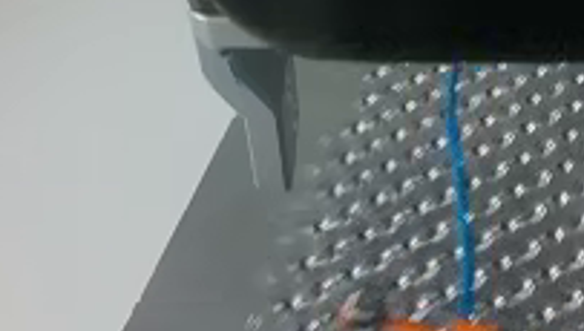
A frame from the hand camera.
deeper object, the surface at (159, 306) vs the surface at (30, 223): surface at (30, 223)
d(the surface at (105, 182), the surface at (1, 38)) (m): 0.4
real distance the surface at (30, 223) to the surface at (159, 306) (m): 1.0
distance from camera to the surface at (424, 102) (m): 0.4
